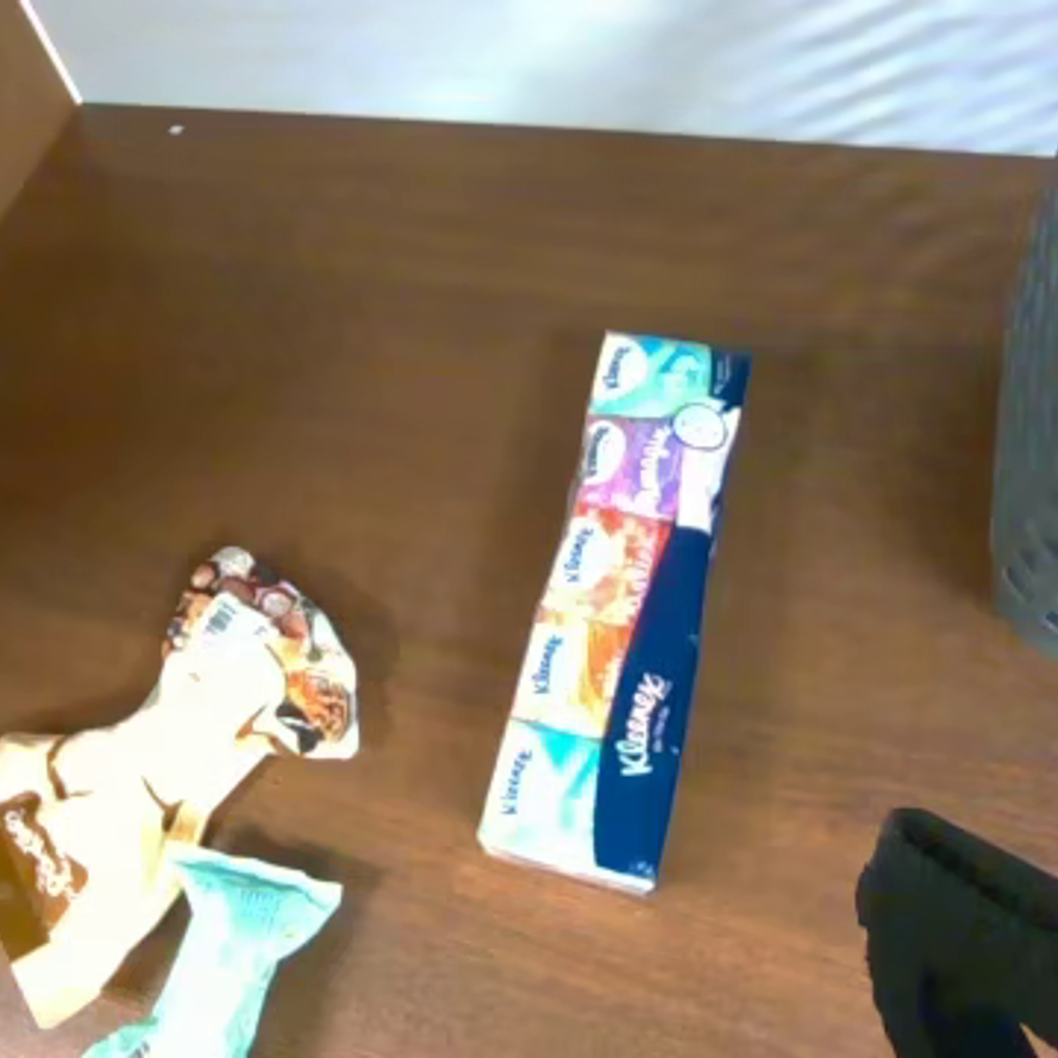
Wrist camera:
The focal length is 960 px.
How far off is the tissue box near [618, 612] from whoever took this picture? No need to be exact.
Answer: 0.43 metres
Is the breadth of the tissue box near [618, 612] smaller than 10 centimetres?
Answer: Yes
